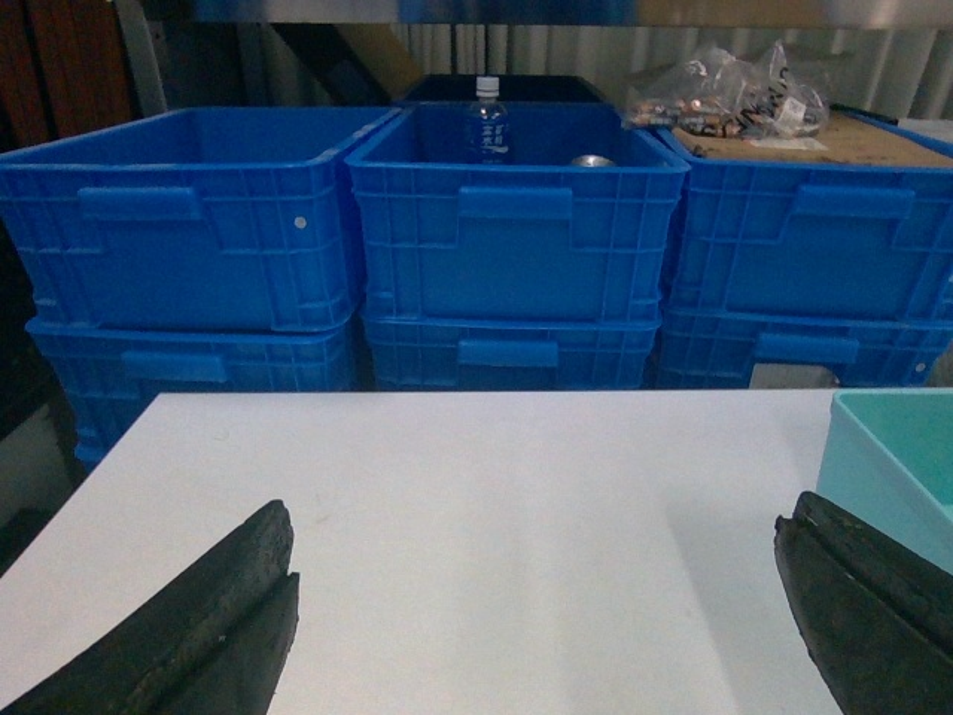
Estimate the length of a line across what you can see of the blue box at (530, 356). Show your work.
True size ~ 29.1 cm
Edge pixels: (373, 352), (645, 360)
Size in pixels = sqrt((645 - 373)**2 + (360 - 352)**2) = 272 px
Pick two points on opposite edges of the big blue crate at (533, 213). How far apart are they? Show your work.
True size ~ 29.0 cm
Edge pixels: (362, 213), (670, 213)
Size in pixels = 670 - 362 = 308 px
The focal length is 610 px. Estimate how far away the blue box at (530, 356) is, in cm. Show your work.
Depth = focal length * true size / size in pixels = 610 * 29.1 / 272 = 65.3 cm
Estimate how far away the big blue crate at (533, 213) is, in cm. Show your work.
Depth = focal length * true size / size in pixels = 610 * 29.0 / 308 = 57.4 cm
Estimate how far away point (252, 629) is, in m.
0.085
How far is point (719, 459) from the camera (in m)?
0.513
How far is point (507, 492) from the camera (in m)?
0.476
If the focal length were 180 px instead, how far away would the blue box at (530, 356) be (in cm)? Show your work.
Depth = focal length * true size / size in pixels = 180 * 29.1 / 272 = 19.3 cm
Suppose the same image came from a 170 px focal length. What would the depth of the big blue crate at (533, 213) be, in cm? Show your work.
Depth = focal length * true size / size in pixels = 170 * 29.0 / 308 = 16.0 cm
